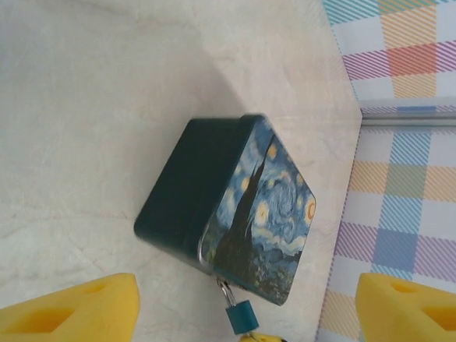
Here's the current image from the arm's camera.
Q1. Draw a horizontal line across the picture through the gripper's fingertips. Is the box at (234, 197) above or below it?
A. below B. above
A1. B. above

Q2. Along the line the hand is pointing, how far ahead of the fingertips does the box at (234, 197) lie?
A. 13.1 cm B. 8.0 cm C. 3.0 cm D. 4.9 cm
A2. A. 13.1 cm

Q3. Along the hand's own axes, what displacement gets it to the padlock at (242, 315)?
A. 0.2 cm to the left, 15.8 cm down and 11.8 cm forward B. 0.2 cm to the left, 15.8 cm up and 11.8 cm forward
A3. A. 0.2 cm to the left, 15.8 cm down and 11.8 cm forward

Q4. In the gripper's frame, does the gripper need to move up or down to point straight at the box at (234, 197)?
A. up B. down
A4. B. down

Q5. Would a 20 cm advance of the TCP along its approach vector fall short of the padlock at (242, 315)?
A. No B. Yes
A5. A. No

